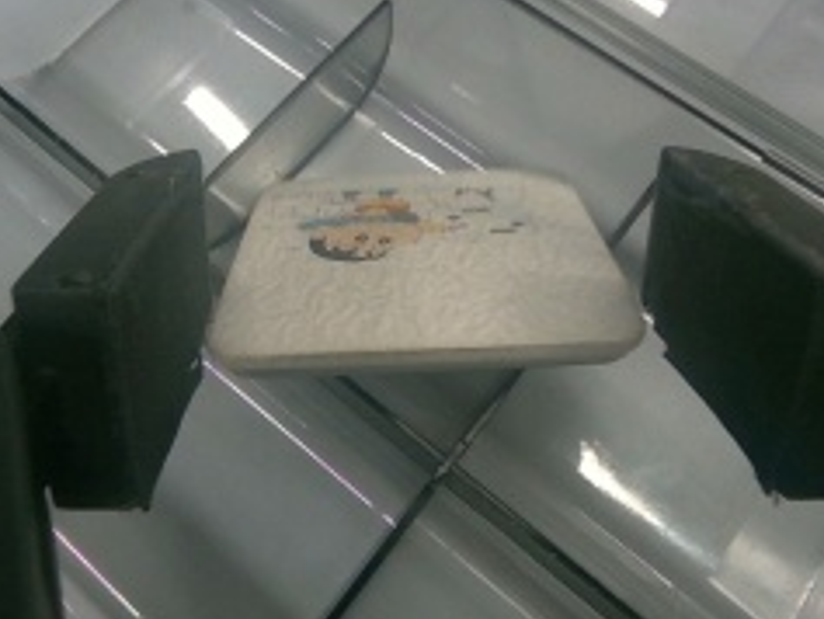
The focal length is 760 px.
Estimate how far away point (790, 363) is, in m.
0.072
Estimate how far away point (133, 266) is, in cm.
7.3
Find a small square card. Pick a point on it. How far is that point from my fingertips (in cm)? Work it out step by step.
Where the fingertips would meet: at (434, 255), depth ≈ 11.2 cm
Small square card: at (432, 272), depth ≈ 9.7 cm
Forward = object depth - fingertip depth = 9.7 - 11.2 = -1.5 cm
Right of the fingertips ≈ -0.1 cm
Down from the fingertips ≈ 0.1 cm
Distance = √(forward² + right² + down²) = √((-1.5)² + (-0.1)² + 0.1²) = 1.5 cm
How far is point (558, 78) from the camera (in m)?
0.165
